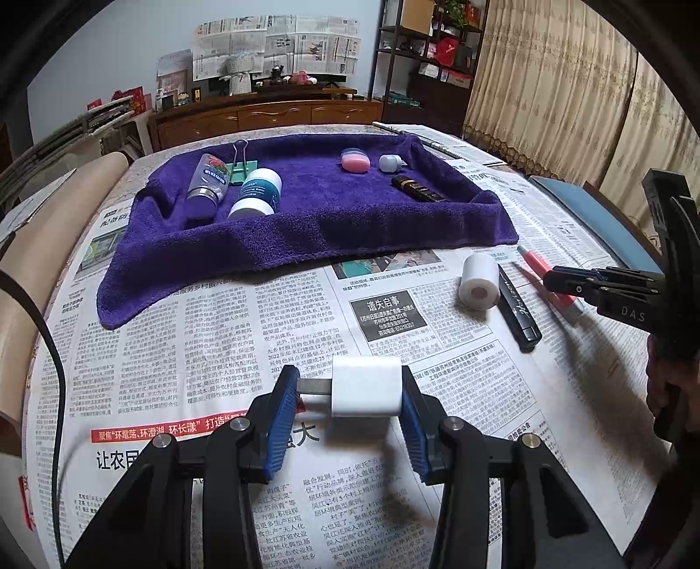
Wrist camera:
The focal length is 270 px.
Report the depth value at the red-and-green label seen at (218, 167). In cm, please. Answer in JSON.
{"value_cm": 22.5}

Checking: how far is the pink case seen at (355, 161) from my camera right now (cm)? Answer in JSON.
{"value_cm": 28.6}

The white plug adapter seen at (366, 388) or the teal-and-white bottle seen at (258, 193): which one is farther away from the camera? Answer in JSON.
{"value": "teal-and-white bottle"}

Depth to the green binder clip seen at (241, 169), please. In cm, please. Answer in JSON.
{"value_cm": 25.6}

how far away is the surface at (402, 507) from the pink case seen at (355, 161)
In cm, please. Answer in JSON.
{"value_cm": 32.4}

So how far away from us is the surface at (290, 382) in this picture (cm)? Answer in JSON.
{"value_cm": 10.4}

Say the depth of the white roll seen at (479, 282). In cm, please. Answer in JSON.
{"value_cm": 16.2}

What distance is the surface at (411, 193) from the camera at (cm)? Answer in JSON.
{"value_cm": 26.8}

